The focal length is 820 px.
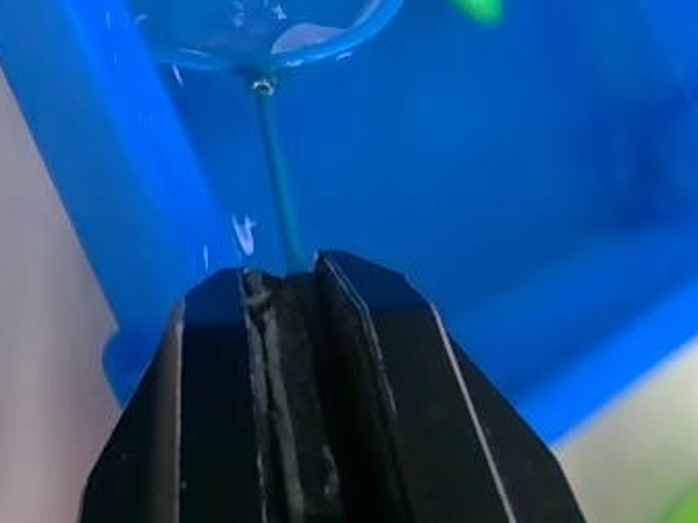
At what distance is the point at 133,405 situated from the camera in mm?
66

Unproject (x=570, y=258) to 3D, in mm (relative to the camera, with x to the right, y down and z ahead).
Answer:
(57, -1, 224)

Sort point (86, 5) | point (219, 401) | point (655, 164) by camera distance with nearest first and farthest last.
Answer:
point (219, 401), point (86, 5), point (655, 164)

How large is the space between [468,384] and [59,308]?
122 millimetres

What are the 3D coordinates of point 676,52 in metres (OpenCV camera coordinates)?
(0.095, -0.062, 0.249)

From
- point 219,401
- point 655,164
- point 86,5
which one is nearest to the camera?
point 219,401

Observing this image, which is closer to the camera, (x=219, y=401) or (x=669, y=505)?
(x=219, y=401)

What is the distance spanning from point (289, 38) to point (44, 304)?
3.12 inches

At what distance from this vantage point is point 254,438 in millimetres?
62

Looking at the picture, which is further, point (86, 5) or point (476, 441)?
point (86, 5)

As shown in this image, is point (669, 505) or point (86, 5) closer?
point (86, 5)

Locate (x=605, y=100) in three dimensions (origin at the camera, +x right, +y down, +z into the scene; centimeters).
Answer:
(7.2, -4.6, 24.0)

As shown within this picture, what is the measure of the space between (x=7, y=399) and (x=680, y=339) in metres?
0.135

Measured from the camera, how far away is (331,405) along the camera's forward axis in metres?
0.074

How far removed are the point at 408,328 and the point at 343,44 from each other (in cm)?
11.8

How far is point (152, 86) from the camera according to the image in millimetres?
106

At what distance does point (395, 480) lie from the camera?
6.2cm

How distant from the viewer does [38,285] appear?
0.550 feet

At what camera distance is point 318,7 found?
0.186 m

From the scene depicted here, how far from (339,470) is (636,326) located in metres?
0.104

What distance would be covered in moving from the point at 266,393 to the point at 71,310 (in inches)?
4.52

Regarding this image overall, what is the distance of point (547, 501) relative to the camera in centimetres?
6.4

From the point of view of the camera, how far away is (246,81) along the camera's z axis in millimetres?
176
